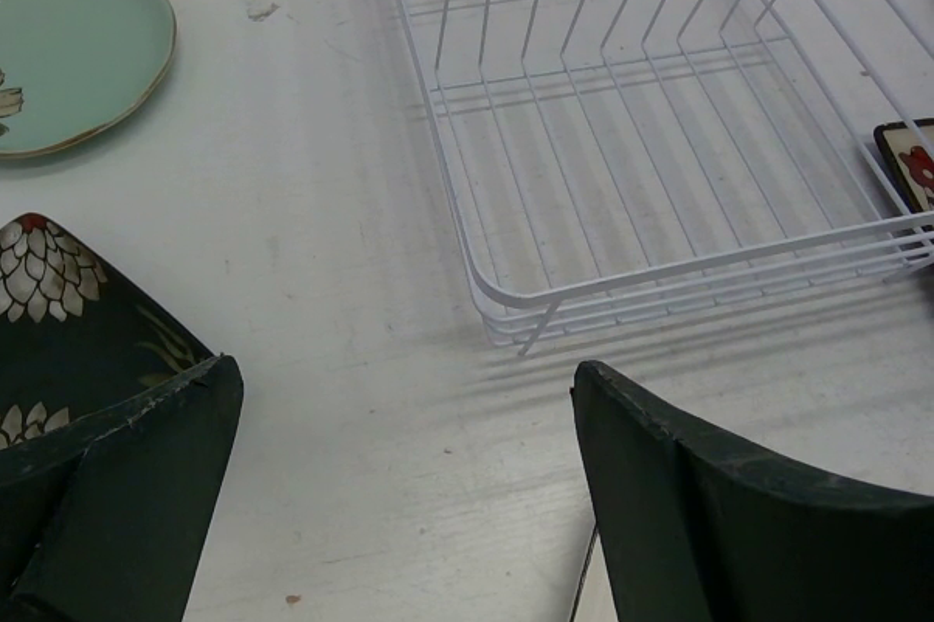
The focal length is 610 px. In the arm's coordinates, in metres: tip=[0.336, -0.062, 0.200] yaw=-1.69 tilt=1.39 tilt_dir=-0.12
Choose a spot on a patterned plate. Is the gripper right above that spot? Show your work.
Patterned plate: pixel (911, 160)
Going straight down, the gripper lands at: (415, 515)
Gap right in the picture ≈ 0.323 m
Gap up in the picture ≈ 0.221 m
Picture right, in the arm's axes = (cos(yaw), sin(yaw)) = (cos(-1.69), sin(-1.69)) = (-0.119, -0.993)
Picture up, in the arm's axes = (-sin(yaw), cos(yaw)) = (0.993, -0.119)
Move = gap right × picture right + gap up × picture up = 0.323 × (-0.119, -0.993) + 0.221 × (0.993, -0.119) = (0.181, -0.347) m
New position = tip + move = (0.336, -0.062) + (0.181, -0.347) = (0.517, -0.409) m
Length of the move = √(0.181² + (-0.347)²) = 0.391 m
Lined up (within 0.02 m)? 0.391 ≥ 0.02, so no
